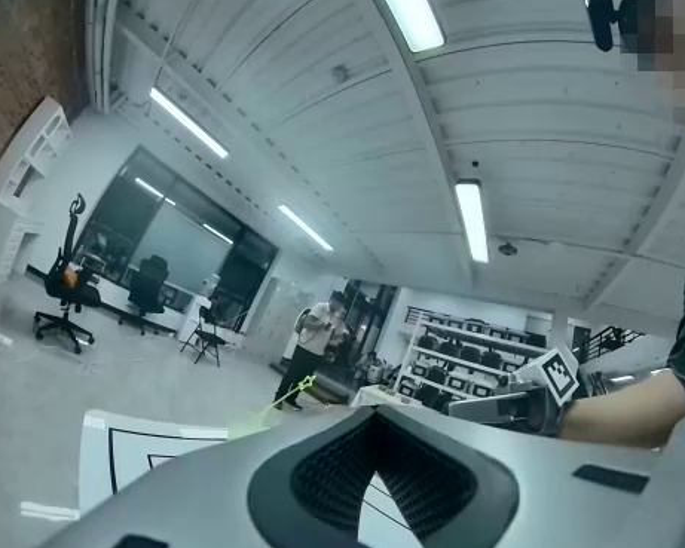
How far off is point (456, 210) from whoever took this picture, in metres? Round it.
About 2.2 m
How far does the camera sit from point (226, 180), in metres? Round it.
About 4.1 m
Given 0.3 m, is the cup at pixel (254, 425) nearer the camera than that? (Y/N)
N
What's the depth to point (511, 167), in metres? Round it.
About 1.6 m
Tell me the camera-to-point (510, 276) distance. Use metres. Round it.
About 2.9 m
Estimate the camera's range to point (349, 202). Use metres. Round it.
About 3.2 m
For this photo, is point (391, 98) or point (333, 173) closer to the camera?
Point (391, 98)
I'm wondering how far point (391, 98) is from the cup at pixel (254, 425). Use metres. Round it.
About 2.2 m
